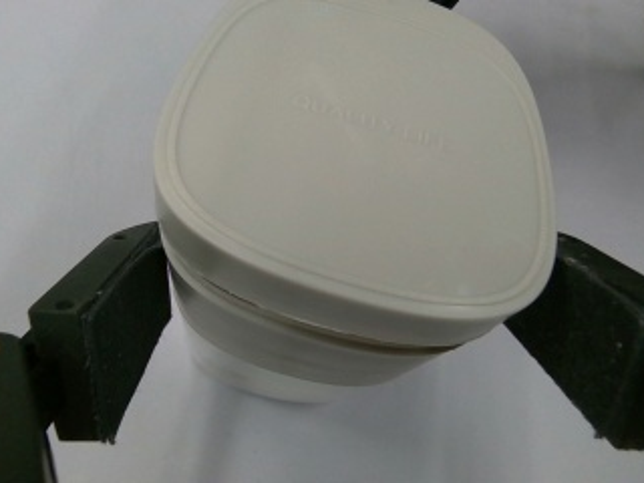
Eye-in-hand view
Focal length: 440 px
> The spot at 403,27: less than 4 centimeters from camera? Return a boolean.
false
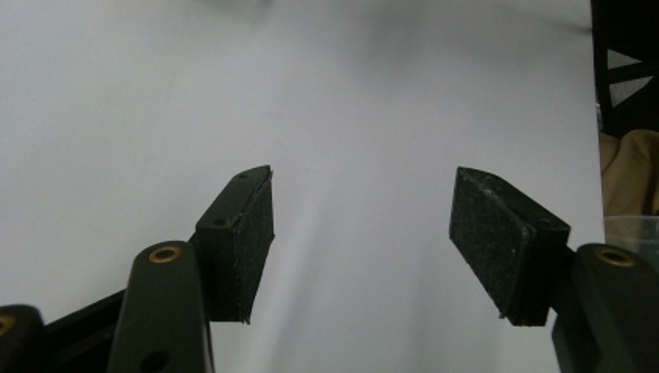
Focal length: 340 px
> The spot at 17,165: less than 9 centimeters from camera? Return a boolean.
false
